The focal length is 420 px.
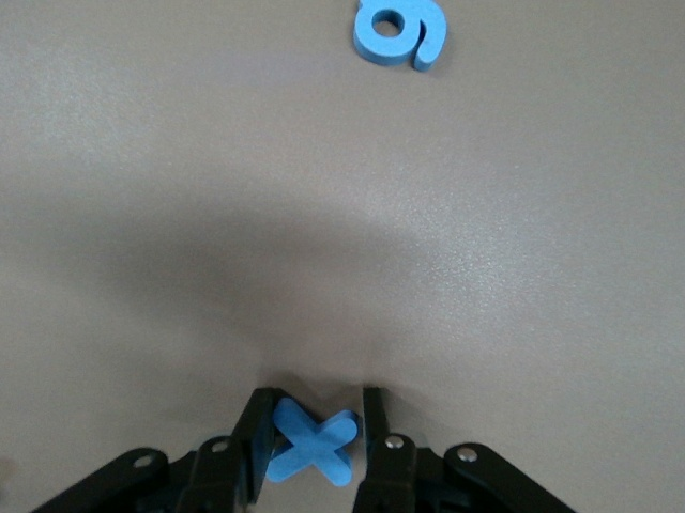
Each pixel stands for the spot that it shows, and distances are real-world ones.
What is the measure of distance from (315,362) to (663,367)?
0.129 m

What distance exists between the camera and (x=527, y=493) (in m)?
0.093

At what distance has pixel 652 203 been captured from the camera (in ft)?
0.495

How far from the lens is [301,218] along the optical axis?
0.498 ft

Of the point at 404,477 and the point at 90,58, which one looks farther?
the point at 90,58

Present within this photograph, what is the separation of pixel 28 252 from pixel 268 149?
97 mm

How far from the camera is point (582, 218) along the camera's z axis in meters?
0.151

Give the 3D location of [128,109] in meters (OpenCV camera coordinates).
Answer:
(-0.080, -0.055, 0.151)

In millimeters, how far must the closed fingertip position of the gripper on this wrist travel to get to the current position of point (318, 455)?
22

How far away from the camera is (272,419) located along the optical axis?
0.151 m

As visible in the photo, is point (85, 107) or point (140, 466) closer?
point (140, 466)

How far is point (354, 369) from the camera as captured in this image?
0.501ft

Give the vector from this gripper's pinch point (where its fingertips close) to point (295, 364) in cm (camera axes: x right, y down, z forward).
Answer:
(-0.7, -2.0, -1.1)

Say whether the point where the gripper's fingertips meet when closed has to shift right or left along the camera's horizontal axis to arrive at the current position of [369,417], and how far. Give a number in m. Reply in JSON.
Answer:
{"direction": "right", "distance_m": 0.019}

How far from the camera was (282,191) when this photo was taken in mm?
152

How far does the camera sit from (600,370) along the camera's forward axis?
5.98 inches

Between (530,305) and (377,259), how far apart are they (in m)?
0.059

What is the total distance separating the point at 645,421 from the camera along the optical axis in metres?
0.152

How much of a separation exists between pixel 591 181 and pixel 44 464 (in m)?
0.229

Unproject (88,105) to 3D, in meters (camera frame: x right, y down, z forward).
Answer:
(-0.095, -0.057, 0.151)

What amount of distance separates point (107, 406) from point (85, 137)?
0.330 feet

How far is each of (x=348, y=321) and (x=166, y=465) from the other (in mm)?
73

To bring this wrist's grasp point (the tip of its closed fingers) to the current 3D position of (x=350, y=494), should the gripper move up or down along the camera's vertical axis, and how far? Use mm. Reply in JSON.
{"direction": "down", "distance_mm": 28}

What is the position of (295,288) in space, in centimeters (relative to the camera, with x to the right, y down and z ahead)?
(-1.8, 1.1, 15.2)

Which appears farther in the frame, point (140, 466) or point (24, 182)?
point (24, 182)
